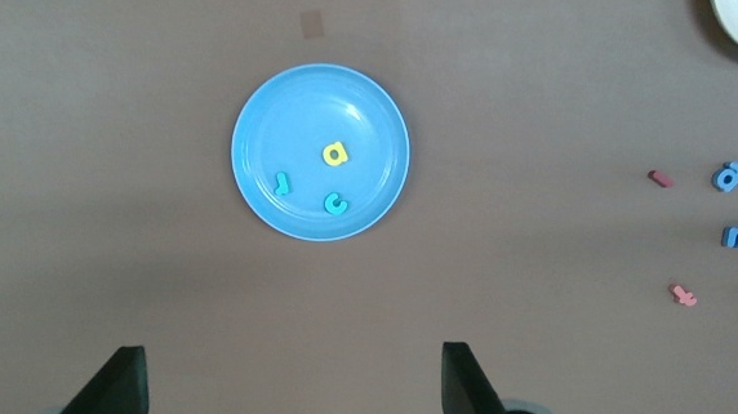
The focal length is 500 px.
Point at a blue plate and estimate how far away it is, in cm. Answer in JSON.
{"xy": [309, 108], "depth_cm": 56.9}
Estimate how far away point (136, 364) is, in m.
0.141
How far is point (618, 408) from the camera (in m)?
0.625
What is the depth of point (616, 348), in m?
0.615
